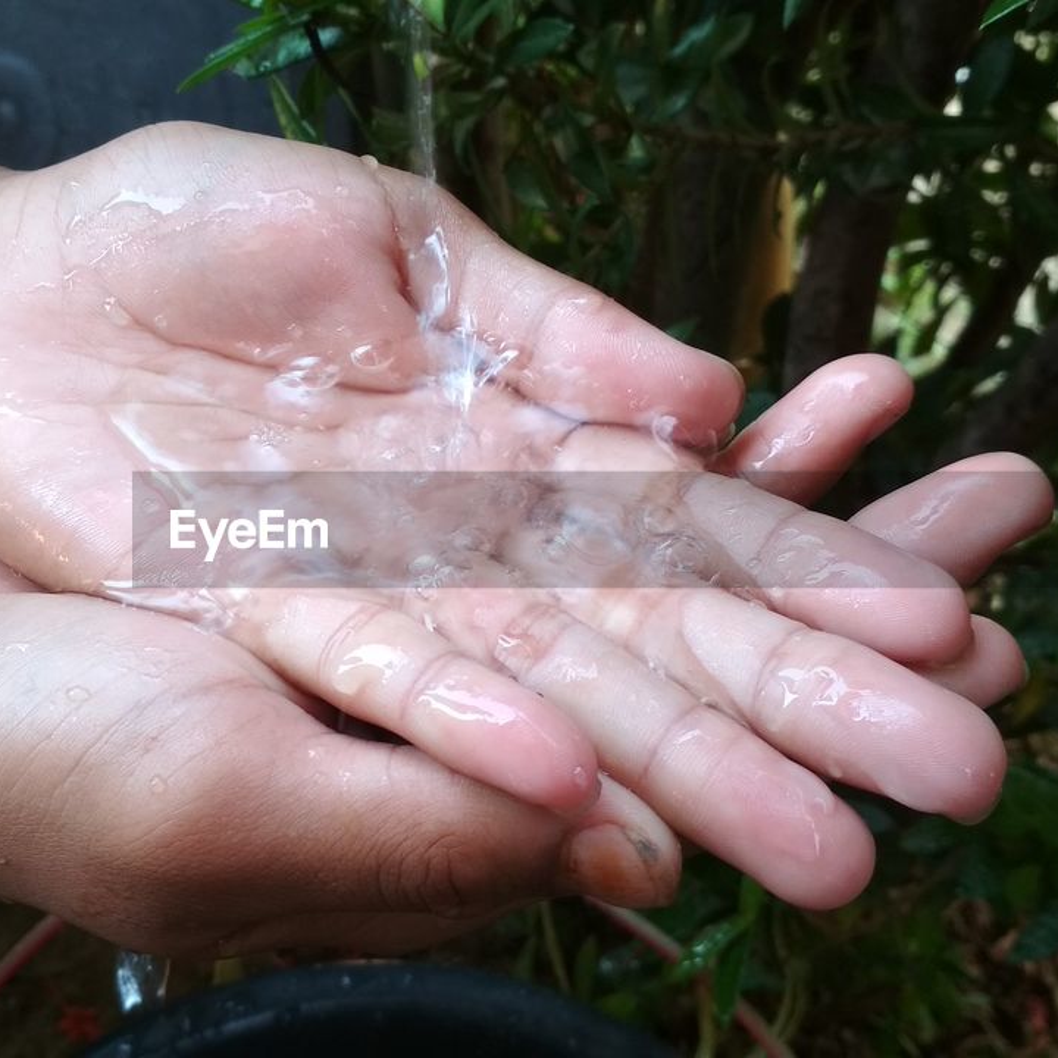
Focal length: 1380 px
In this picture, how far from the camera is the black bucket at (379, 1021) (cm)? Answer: About 29.7 centimeters.
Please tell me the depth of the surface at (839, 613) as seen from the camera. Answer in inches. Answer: About 8.9 inches.
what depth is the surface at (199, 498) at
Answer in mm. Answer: About 272 millimeters.
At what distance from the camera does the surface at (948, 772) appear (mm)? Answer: About 198 millimeters.
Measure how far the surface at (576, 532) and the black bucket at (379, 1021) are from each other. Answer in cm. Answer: About 11.7 centimeters.
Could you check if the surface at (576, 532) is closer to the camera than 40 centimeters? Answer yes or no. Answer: Yes.
